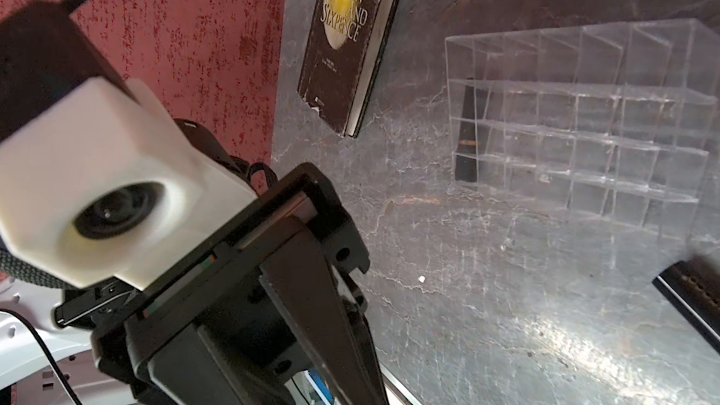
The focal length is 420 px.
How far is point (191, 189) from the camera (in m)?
0.10
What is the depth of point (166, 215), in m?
0.11
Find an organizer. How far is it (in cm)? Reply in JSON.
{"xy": [597, 125], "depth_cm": 27.8}
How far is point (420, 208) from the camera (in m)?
0.42
